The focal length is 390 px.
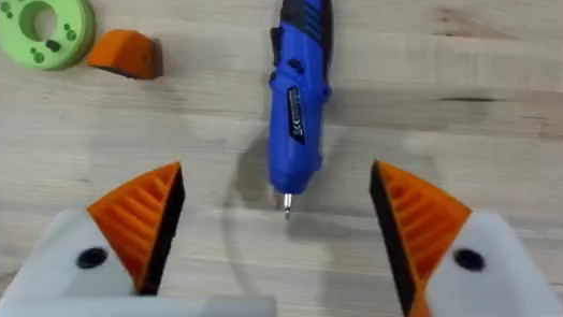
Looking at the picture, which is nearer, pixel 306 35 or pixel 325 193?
pixel 306 35

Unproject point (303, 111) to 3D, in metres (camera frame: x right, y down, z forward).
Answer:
(0.019, -0.041, 0.341)

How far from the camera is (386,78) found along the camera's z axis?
1.239ft

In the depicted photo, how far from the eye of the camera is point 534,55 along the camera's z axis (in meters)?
0.372

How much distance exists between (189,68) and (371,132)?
0.617 feet

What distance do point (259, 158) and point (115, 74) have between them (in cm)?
16.6

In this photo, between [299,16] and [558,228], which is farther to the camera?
[558,228]

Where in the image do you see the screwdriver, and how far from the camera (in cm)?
[297, 92], 34.0 cm

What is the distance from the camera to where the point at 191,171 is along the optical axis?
1.283 feet

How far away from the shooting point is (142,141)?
0.390m

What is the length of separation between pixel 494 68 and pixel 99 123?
387mm

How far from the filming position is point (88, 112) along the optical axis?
1.276ft

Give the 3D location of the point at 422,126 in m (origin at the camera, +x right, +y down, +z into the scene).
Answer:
(0.135, -0.031, 0.380)

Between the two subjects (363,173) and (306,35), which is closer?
(306,35)

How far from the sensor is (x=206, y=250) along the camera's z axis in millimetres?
397

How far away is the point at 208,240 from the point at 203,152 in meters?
0.089

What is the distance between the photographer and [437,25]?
37.2 centimetres

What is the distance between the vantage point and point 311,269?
39.5 centimetres
